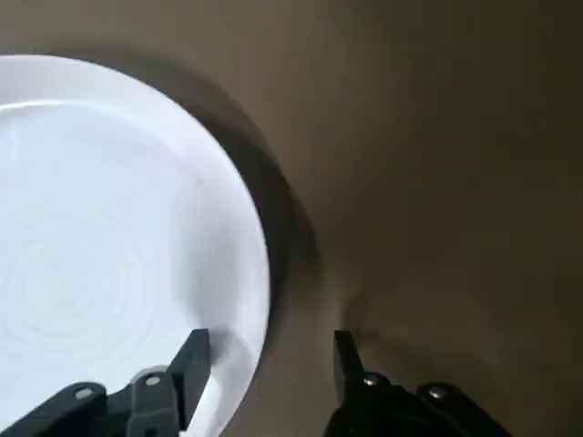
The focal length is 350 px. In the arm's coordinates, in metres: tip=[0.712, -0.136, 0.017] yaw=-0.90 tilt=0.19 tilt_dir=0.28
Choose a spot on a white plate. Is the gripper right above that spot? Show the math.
White plate: pixel (132, 241)
Spot straight below the gripper: (273, 340)
Gap right in the image ≈ -0.065 m
Gap up in the image ≈ 0.045 m
Image right, in the arm's axes = (cos(yaw), sin(yaw)) = (cos(-0.90), sin(-0.90)) = (0.622, -0.783)
Image up, in the arm's axes = (-sin(yaw), cos(yaw)) = (0.783, 0.622)
Move = gap right · image right + gap up · image up = -0.065 · (0.622, -0.783) + 0.045 · (0.783, 0.622) = (-0.005, 0.079) m
Target = tip + move = (0.712, -0.136) + (-0.005, 0.079) = (0.707, -0.057) m
Length of the move = √((-0.005)² + 0.079²) = 0.079 m
Lined up (within 0.02 m)? 0.079 ≥ 0.02, so no
